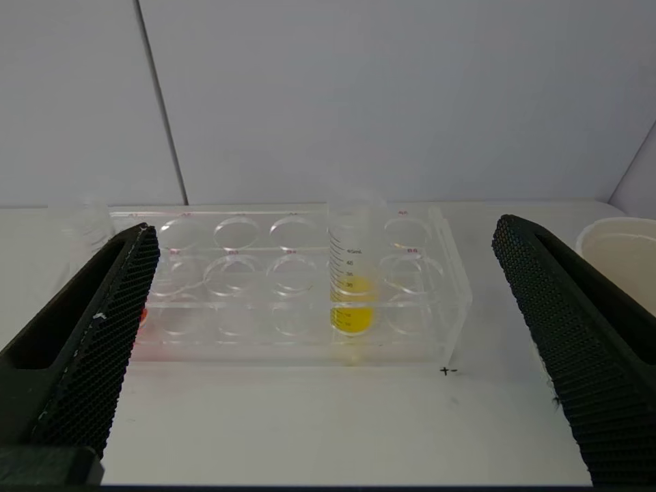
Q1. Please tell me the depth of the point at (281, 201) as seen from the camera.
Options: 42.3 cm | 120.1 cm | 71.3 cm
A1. 42.3 cm

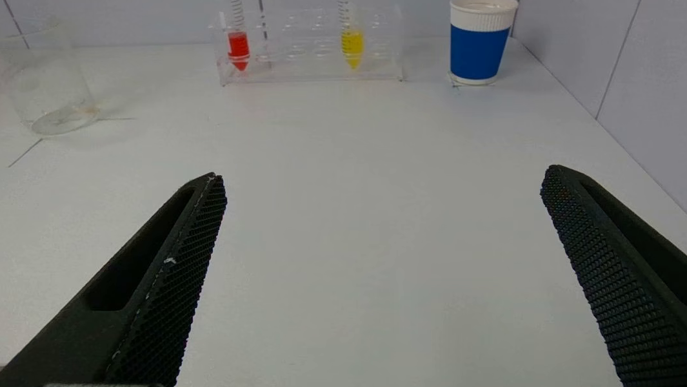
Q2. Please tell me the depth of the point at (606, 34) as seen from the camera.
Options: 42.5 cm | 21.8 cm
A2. 42.5 cm

